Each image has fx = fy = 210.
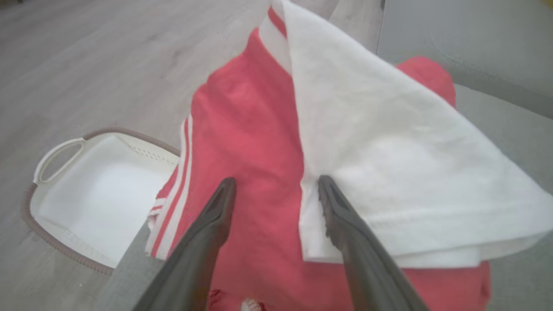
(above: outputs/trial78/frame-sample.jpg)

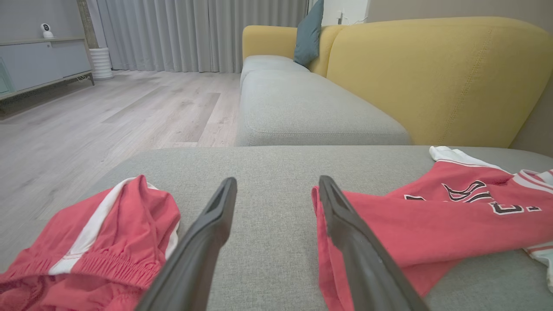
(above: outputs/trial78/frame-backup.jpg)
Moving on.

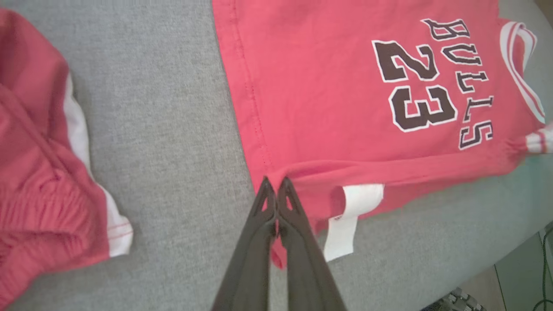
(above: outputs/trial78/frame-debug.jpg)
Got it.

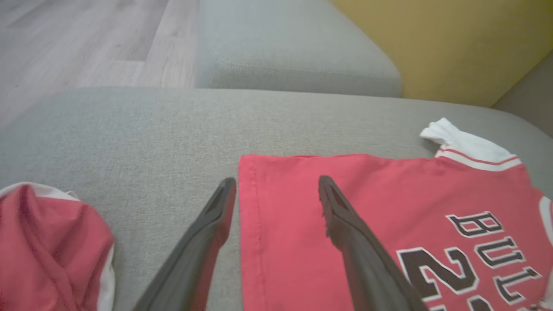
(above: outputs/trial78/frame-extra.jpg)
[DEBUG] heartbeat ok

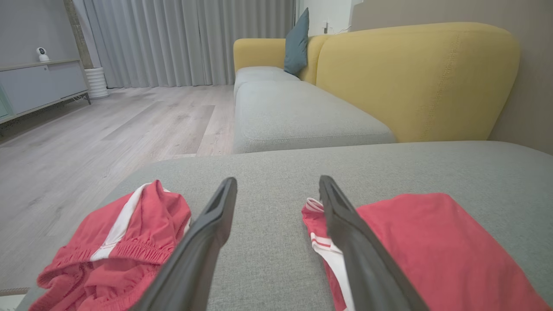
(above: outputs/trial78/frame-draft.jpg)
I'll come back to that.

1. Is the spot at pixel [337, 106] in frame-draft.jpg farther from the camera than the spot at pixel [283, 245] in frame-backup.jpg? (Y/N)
Y.
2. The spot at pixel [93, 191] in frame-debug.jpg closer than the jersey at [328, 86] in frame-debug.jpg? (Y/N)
Y.
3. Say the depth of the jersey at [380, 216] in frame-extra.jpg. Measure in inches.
8.3
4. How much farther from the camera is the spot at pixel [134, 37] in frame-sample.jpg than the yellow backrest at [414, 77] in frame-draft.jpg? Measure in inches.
6.3
